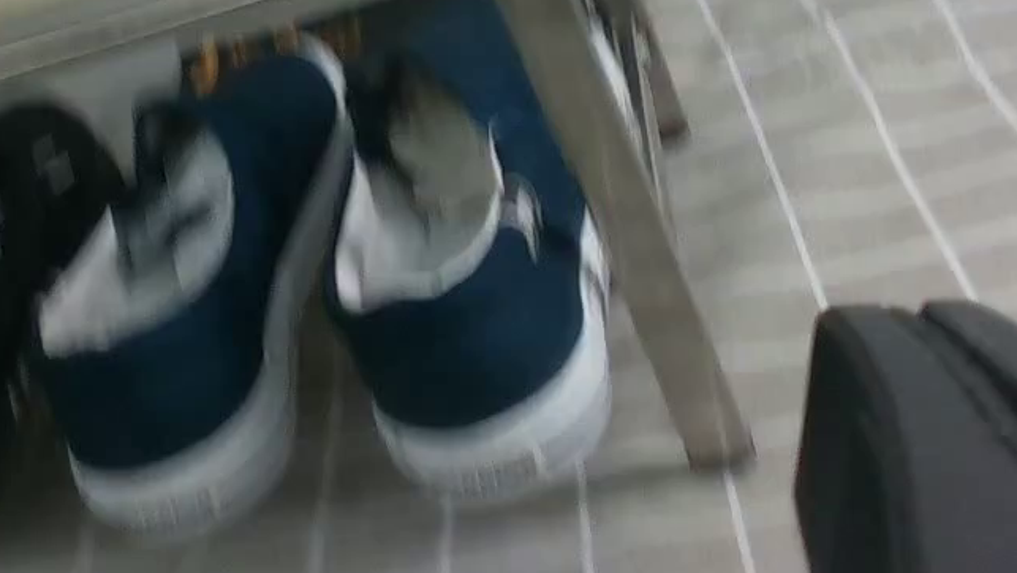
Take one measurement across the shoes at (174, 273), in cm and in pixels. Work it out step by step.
Real size ≈ 8.9 cm
Edges: (77, 254), (304, 300)
Size in pixels = sqrt((304 - 77)^2 + (300 - 254)^2) = 232 px
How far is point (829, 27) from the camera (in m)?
0.657
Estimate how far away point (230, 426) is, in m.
0.447
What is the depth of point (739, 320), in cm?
51.6
